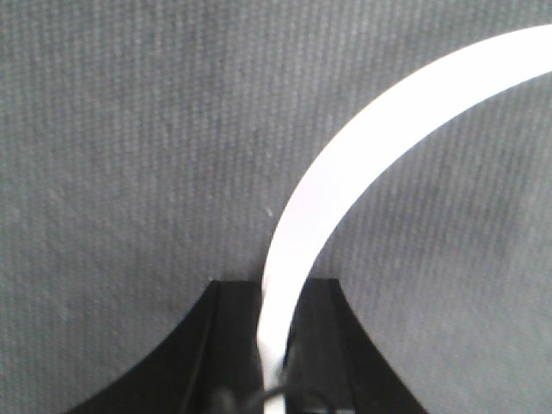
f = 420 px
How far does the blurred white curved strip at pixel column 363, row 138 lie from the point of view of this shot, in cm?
Looks like 9.6 cm.
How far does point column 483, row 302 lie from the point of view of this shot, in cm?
Looks like 11.4 cm.
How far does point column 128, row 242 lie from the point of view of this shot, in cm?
Looks like 10.9 cm.
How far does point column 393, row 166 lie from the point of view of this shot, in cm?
Looks like 10.6 cm.
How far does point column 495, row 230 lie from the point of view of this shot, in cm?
Looks like 10.9 cm.
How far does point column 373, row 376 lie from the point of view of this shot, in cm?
Looks like 7.5 cm.
